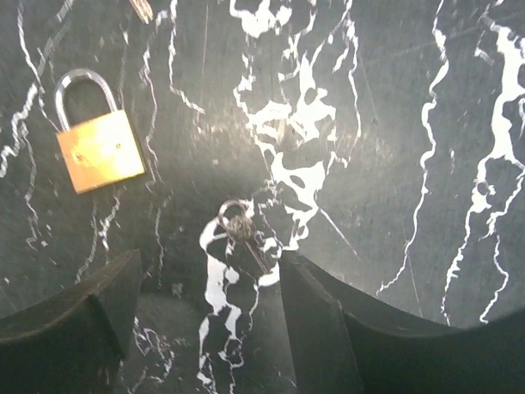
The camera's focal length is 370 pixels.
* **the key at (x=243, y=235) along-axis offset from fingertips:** 0.033 meters.
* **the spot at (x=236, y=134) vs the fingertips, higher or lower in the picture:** Higher.
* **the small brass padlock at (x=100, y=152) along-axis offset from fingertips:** 0.056 meters.
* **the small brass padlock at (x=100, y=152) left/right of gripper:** Left.
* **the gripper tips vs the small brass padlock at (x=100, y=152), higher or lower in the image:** Lower.
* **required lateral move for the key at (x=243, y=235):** Right.
